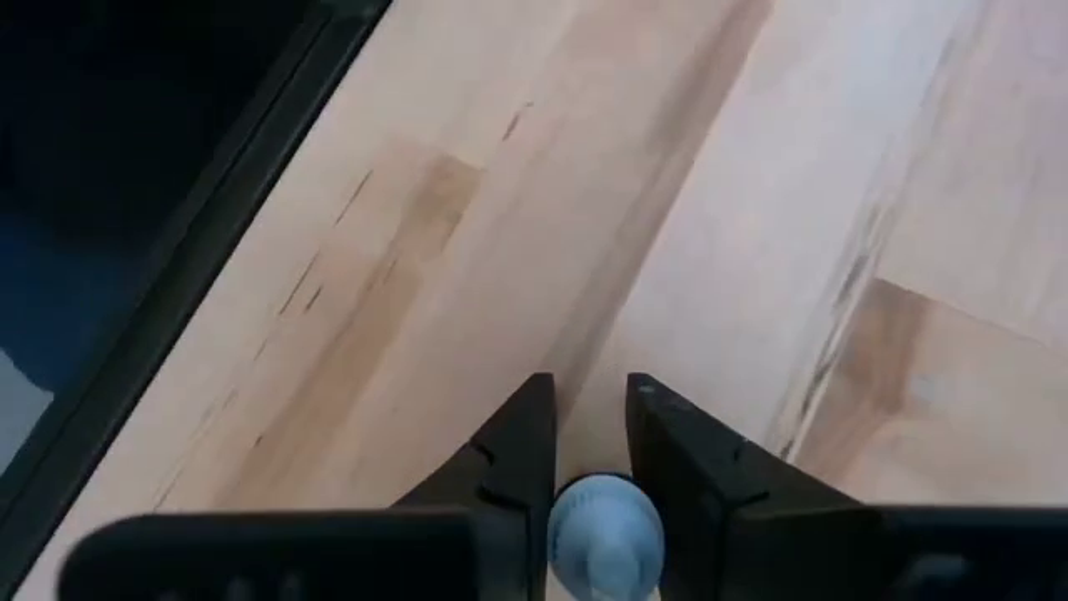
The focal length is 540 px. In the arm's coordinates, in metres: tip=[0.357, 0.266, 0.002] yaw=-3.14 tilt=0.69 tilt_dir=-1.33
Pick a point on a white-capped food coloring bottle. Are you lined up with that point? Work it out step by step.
White-capped food coloring bottle: at (604, 533)
Going straight down, the gripper lands at: (599, 397)
Gap right in the picture ≈ 0.003 m
Gap up in the picture ≈ -0.024 m
Picture right, in the arm's axes = (cos(yaw), sin(yaw)) = (cos(-3.14), sin(-3.14)) = (-1.000, -0.002)
Picture up, in the arm's axes = (-sin(yaw), cos(yaw)) = (0.002, -1.000)
Move = gap right * picture right + gap up * picture up = 0.003 * (-1.000, -0.002) + (-0.024) * (0.002, -1.000) = (-0.003, 0.024) m
New position = tip + move = (0.357, 0.266) + (-0.003, 0.024) = (0.354, 0.290) m
Distance to move = sqrt((-0.003)^2 + 0.024^2) = 0.024 m
Lined up (within 0.02 m)? 0.024 >= 0.02, so no
